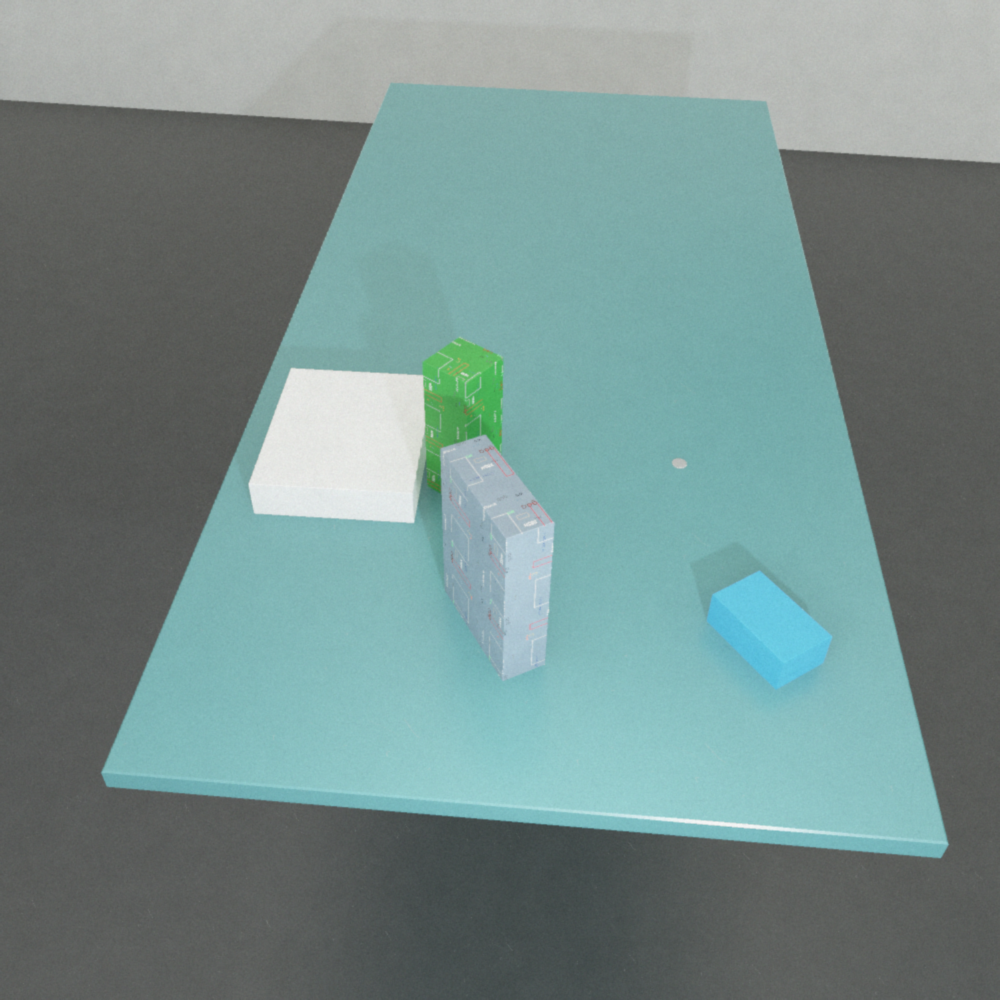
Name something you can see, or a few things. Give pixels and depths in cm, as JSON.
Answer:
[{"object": "box", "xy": [460, 400], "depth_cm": 129.7}]

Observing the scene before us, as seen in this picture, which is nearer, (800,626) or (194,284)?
(800,626)

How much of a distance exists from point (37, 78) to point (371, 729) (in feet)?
14.306

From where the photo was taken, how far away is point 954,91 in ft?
13.618

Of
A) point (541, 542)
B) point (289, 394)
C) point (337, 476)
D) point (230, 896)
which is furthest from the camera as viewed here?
point (230, 896)

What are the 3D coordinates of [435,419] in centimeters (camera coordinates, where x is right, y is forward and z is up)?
(-8.1, 135.0, 10.2)

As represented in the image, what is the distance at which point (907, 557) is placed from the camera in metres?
2.653

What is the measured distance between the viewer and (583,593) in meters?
1.303

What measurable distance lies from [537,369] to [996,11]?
3.315 metres

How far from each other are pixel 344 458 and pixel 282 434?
101mm

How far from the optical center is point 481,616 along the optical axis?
47.22 inches

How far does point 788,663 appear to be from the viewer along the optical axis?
46.23 inches

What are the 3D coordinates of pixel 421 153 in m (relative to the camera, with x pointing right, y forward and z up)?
(-0.161, 2.199, 0.713)

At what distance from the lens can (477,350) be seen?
1323mm

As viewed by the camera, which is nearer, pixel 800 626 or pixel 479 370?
pixel 800 626

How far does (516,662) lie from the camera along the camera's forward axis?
119.1 centimetres

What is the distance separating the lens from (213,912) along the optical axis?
1.953 meters

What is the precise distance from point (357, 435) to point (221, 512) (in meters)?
0.205
